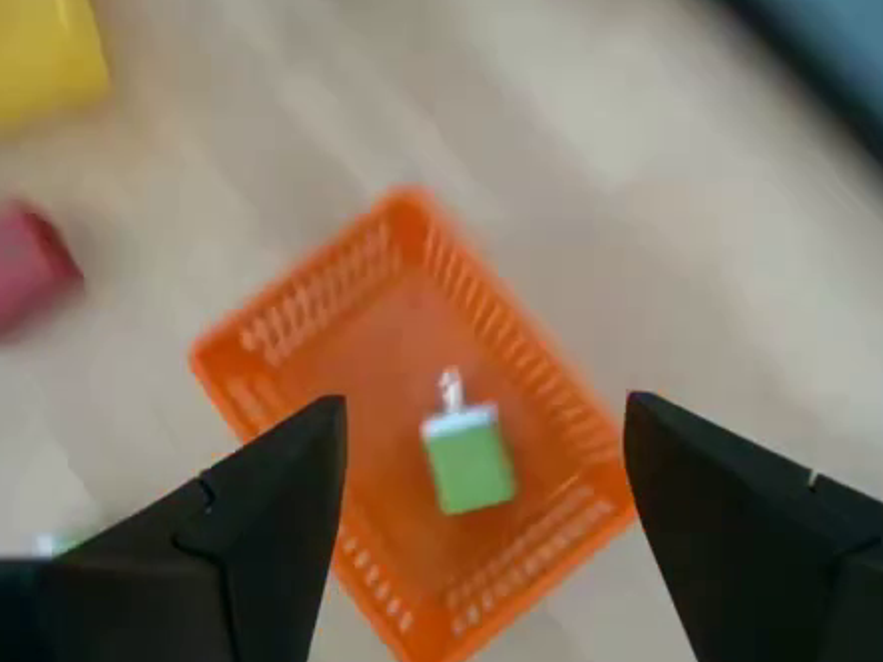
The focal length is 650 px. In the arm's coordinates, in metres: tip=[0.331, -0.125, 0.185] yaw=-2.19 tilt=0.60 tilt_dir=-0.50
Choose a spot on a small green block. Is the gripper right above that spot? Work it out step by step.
Small green block: at (467, 455)
Going straight down, the gripper lands at: (490, 450)
Error right in the image ≈ -0.009 m
Error up in the image ≈ -0.003 m
Image right, in the arm's axes = (cos(yaw), sin(yaw)) = (cos(-2.19), sin(-2.19)) = (-0.580, -0.814)
Image up, in the arm's axes = (-sin(yaw), cos(yaw)) = (0.814, -0.580)
Move = error right × image right + error up × image up = -0.009 × (-0.580, -0.814) + (-0.003) × (0.814, -0.580) = (0.003, 0.009) m
New position = tip + move = (0.331, -0.125) + (0.003, 0.009) = (0.334, -0.116) m
Length of the move = √(0.003² + 0.009²) = 0.009 m
Lined up (within 0.02 m)? 0.009 < 0.02, so yes
